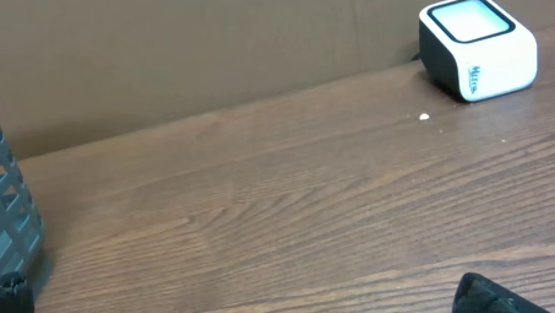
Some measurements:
Comparing how far point [244, 19] and point [186, 220] are from the camera, the farther is point [244, 19].
Seen from the camera, point [319, 34] lies further off than point [181, 166] by about 10 cm.
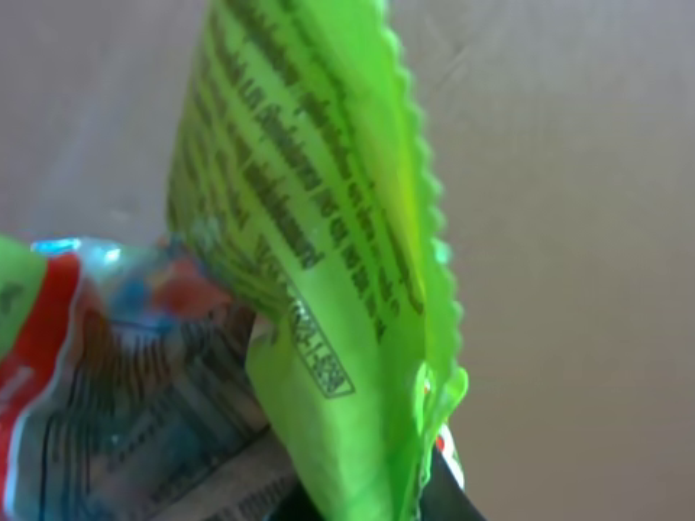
Comparing how far point [581, 332] and point [487, 227] are from the camera, the farther is point [581, 332].
Seen from the camera, point [655, 269] lies further off than point [524, 31] by about 9 cm.
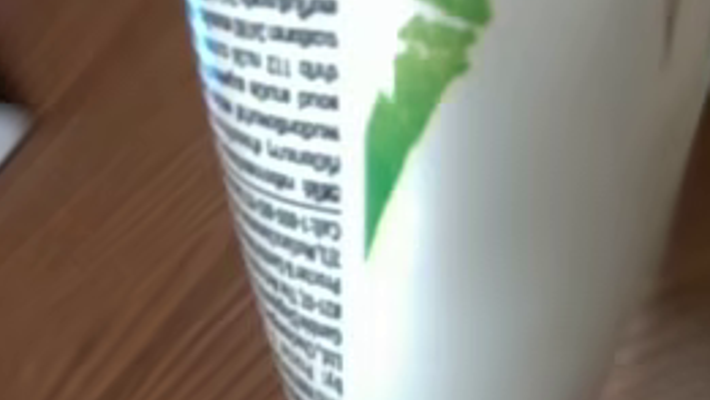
Comparing how far point [17, 319] and point [583, 297] are from the camera, the farther is point [17, 319].
